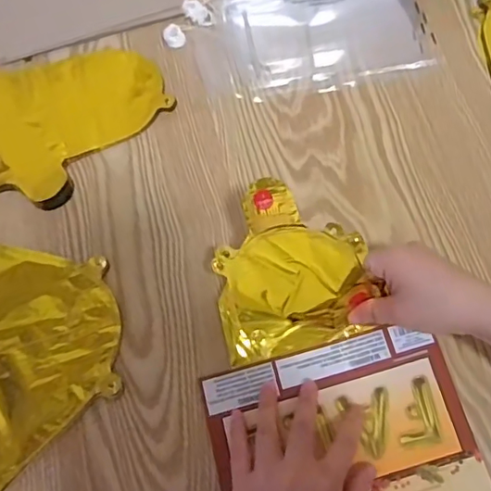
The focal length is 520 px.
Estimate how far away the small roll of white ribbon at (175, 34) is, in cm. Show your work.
Opposite edges: (174, 23), (174, 48)
Physical span ≈ 2.6 cm
Apparent span = 48 - 23 = 25 px
Depth = focal length × physical span / apparent span = 520 × 2.6 / 25 = 54.1 cm
